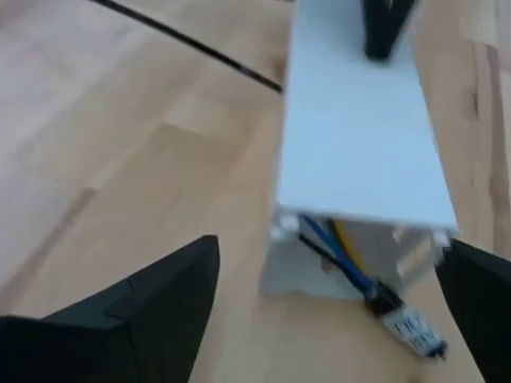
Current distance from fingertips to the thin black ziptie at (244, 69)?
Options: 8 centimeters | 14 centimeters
14 centimeters

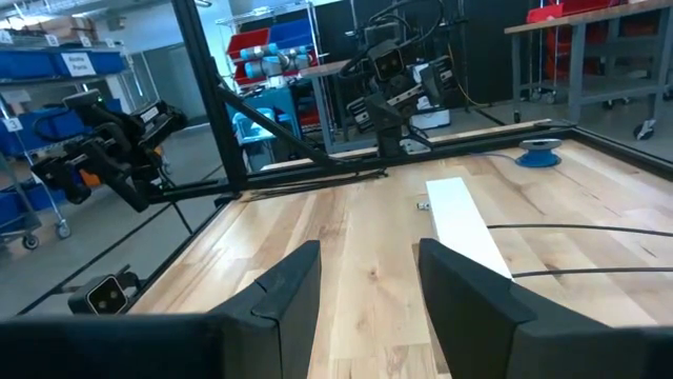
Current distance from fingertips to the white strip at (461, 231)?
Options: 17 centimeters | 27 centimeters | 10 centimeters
27 centimeters

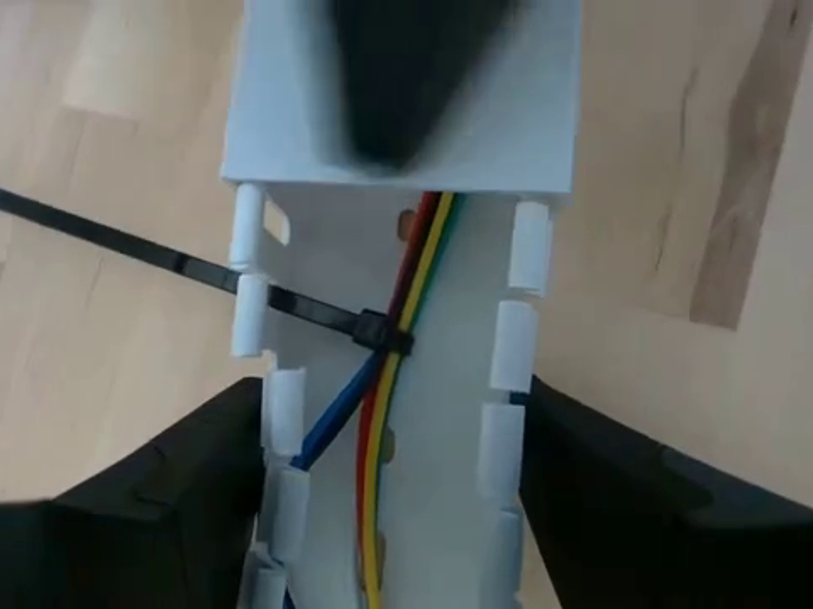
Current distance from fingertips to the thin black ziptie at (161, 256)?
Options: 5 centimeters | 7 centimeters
7 centimeters

